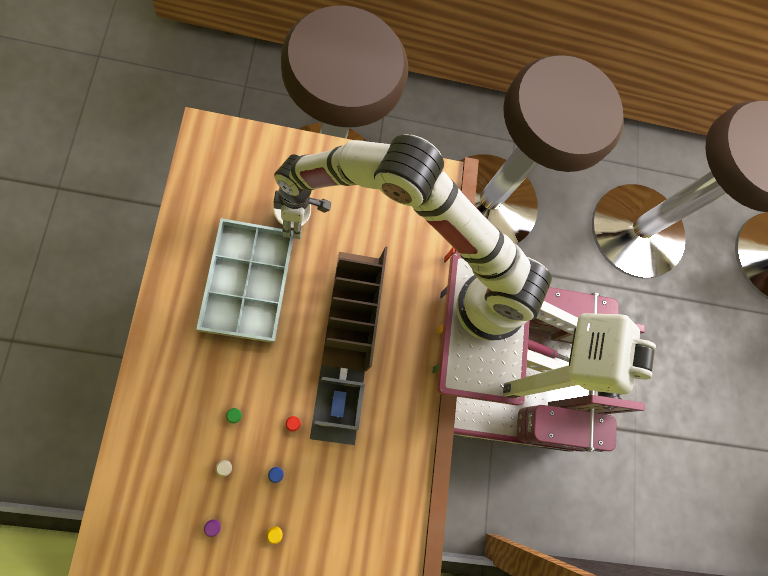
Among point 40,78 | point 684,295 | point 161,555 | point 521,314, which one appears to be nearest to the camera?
point 521,314

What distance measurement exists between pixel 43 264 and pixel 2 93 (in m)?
0.734

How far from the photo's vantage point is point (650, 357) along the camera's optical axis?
2.880 ft

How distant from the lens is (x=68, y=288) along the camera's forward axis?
2.192 metres

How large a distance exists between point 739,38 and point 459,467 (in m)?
1.895

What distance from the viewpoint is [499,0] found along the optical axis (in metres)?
2.146

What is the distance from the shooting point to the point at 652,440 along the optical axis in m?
2.414

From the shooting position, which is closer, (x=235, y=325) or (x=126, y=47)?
(x=235, y=325)

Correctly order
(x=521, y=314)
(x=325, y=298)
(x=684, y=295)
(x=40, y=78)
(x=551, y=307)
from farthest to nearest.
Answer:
1. (x=684, y=295)
2. (x=40, y=78)
3. (x=551, y=307)
4. (x=325, y=298)
5. (x=521, y=314)

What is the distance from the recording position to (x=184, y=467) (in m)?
1.365

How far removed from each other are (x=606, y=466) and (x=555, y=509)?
276 millimetres

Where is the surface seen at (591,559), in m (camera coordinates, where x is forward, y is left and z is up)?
(2.253, -0.788, -1.031)

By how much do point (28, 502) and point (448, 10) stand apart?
2285mm

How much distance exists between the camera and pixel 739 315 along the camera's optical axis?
8.625 feet

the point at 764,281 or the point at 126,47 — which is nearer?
the point at 126,47

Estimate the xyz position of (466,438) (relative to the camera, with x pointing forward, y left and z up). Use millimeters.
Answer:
(2292, -319, -581)

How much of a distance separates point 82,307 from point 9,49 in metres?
1.125

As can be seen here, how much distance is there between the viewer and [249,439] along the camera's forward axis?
1404 millimetres

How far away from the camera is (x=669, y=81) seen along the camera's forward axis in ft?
8.033

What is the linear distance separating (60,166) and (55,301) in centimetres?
53.9

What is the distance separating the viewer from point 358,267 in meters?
1.490

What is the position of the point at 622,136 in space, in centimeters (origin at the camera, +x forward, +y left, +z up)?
(277.0, -111.3, 70.7)

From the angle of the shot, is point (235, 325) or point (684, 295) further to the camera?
point (684, 295)
